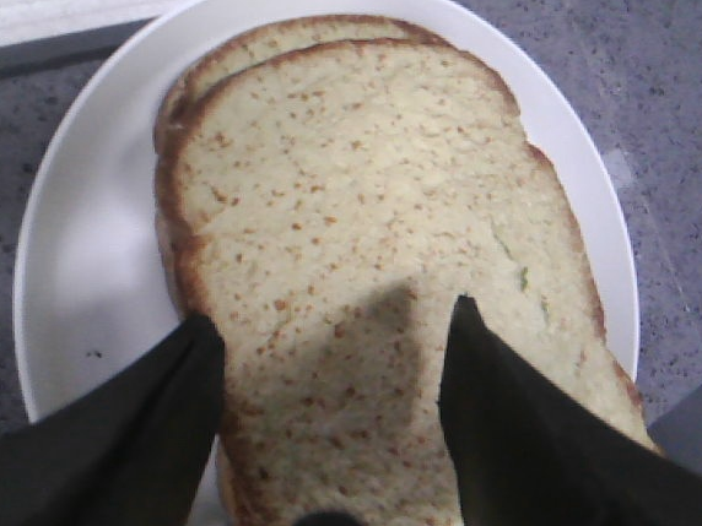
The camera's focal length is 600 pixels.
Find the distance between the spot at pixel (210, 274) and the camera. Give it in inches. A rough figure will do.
Around 5 in.

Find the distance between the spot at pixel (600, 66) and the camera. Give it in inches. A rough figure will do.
Around 9 in.

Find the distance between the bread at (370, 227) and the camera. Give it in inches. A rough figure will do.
Around 6 in.

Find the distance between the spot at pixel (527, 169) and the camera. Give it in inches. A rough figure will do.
Around 7 in.

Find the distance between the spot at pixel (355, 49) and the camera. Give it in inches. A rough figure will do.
Around 6 in.

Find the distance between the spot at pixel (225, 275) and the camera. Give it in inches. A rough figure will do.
Around 5 in.

